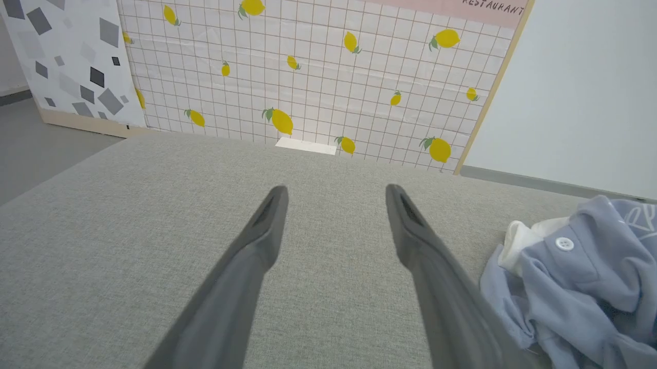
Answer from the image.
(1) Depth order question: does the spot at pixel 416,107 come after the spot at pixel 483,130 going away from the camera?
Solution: nope
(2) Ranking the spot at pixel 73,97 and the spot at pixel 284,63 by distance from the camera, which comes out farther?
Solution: the spot at pixel 73,97
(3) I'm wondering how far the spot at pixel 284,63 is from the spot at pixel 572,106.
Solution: roughly 1112 millimetres
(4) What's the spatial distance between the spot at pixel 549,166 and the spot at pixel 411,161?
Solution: roughly 690 millimetres
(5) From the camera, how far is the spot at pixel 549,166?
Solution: roughly 1075 millimetres
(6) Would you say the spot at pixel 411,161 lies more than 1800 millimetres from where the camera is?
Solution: nope
